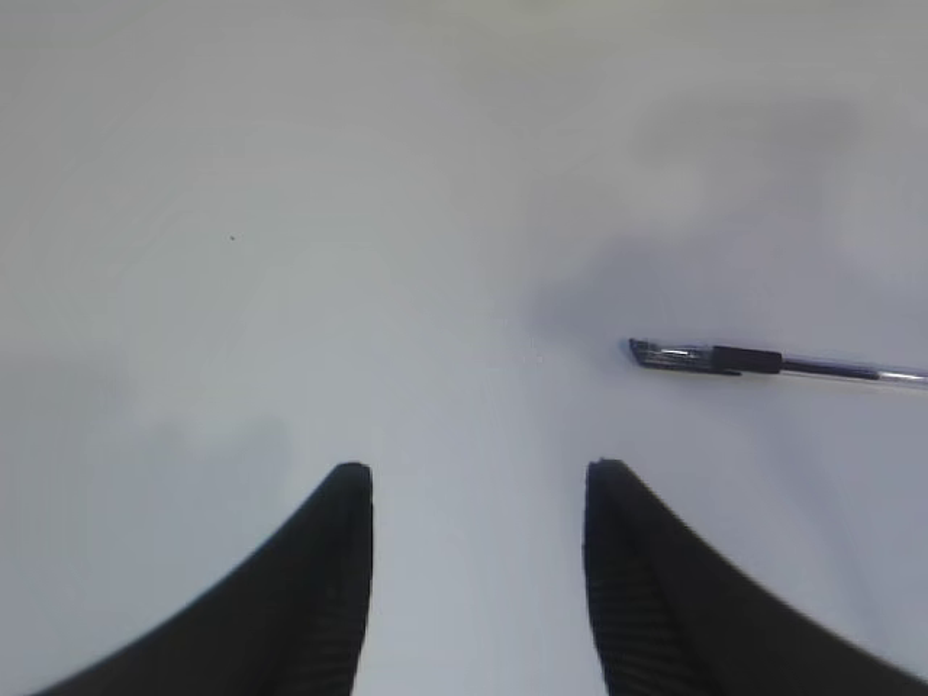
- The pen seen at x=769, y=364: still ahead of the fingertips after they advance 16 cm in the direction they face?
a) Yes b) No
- a
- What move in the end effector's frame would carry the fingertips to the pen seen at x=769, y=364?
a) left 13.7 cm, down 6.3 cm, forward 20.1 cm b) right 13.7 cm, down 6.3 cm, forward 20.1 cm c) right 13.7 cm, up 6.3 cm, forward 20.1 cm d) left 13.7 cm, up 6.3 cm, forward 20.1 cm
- b
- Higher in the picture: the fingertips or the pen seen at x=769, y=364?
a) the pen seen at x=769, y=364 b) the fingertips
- a
